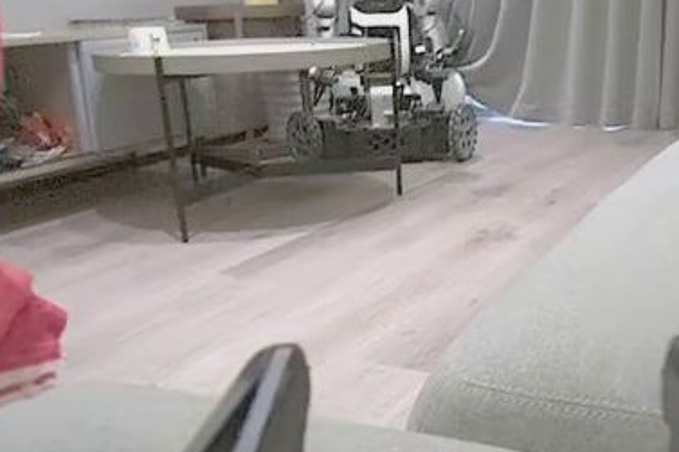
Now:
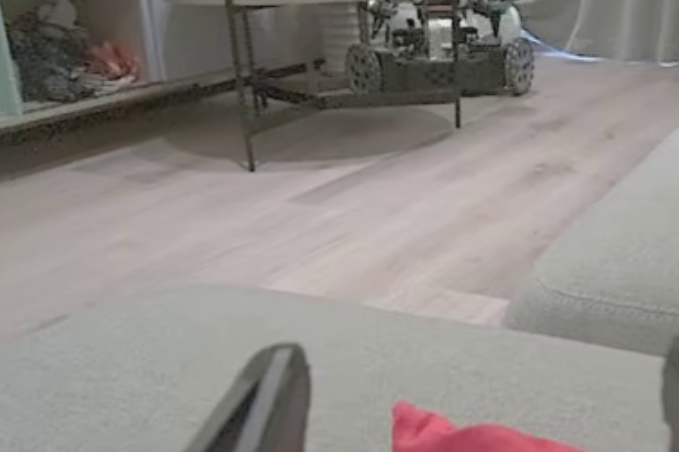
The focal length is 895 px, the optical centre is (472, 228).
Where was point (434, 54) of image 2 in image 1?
[377, 121]
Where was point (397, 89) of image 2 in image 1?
[338, 156]
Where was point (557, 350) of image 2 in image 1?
out of view
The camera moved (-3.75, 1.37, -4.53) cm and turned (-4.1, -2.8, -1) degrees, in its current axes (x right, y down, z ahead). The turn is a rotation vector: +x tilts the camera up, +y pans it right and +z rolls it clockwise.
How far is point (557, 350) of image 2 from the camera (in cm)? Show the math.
In image 1: out of view, so can't triangulate
Estimated depth ≈ 50.4 cm
